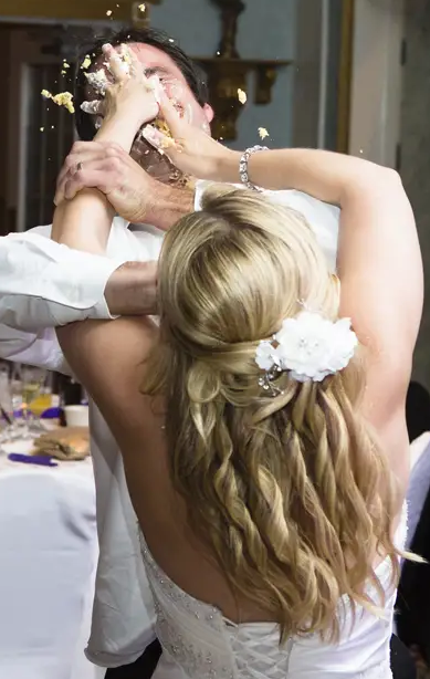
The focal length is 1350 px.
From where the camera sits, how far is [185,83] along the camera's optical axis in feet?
5.65

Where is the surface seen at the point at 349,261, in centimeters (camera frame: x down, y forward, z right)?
(-8, 138, 14)

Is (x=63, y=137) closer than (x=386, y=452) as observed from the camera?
No

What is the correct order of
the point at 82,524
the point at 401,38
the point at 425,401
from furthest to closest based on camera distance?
the point at 401,38, the point at 425,401, the point at 82,524

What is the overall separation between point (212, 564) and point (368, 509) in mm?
169

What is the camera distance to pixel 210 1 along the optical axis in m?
6.87

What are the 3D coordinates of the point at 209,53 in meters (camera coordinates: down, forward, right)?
(-1.49, 7.01, -0.03)

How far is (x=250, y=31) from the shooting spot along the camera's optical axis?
273 inches

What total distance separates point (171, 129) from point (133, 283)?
334mm

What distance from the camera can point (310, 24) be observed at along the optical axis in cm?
680

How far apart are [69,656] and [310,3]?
15.9ft

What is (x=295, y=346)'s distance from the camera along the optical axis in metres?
1.19

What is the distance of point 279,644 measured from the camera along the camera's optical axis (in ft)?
4.49

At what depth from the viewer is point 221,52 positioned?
22.2 feet

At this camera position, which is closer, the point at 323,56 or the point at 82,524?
the point at 82,524

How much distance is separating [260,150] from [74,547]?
1156 mm

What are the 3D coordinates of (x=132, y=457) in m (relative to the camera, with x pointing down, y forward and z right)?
(0.12, 1.38, -0.08)

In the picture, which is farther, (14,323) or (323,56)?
(323,56)

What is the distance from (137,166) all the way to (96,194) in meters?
0.07

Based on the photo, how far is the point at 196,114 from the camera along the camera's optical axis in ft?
5.60

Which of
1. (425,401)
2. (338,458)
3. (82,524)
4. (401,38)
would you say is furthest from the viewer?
(401,38)

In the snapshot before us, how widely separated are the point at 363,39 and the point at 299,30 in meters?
0.48

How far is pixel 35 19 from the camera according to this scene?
6677 millimetres
